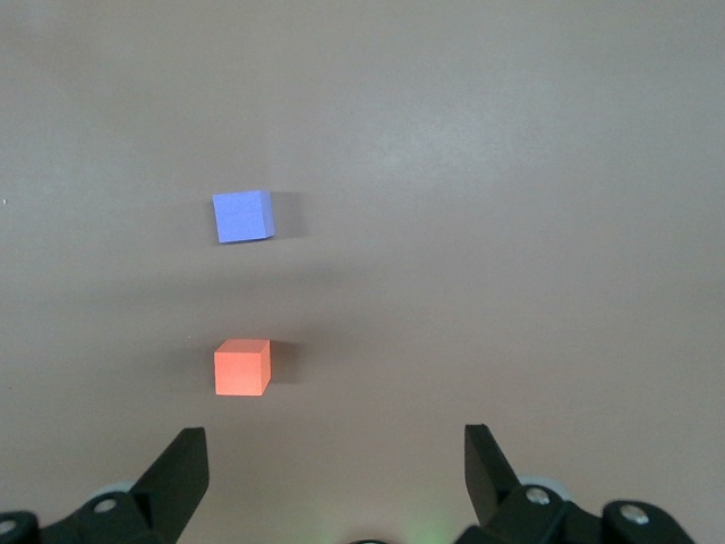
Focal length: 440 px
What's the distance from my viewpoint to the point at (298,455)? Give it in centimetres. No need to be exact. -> 67
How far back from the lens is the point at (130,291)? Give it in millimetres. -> 625
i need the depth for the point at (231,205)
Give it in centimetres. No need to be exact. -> 54
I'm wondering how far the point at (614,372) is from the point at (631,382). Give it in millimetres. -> 32
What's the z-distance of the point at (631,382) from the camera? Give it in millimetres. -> 647
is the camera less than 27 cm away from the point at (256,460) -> No
